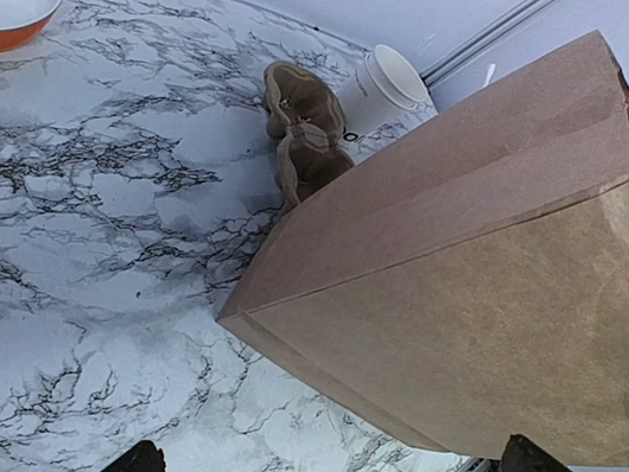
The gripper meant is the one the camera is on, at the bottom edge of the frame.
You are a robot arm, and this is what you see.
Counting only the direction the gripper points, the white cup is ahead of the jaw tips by 402 mm.
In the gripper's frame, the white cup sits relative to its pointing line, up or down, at 87 mm up.
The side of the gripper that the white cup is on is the right.
